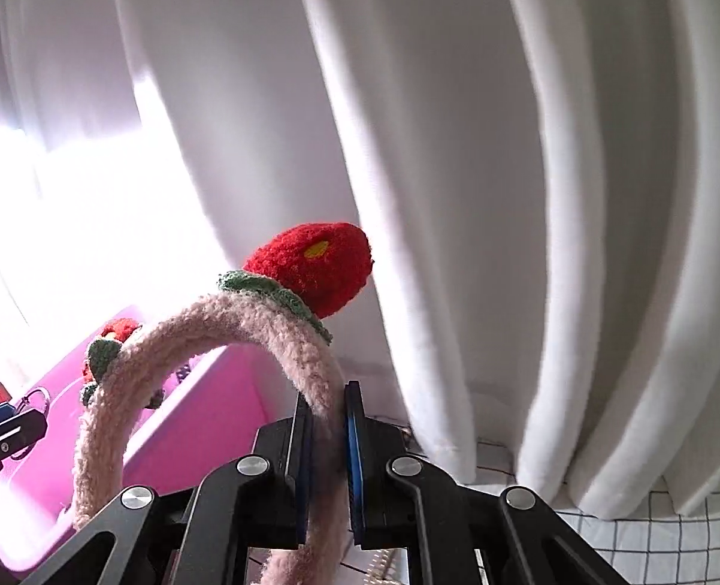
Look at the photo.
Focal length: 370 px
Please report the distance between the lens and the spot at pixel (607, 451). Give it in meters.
0.270
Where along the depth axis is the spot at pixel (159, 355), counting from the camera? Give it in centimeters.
11.8
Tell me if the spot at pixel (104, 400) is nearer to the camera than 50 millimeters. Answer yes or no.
No.
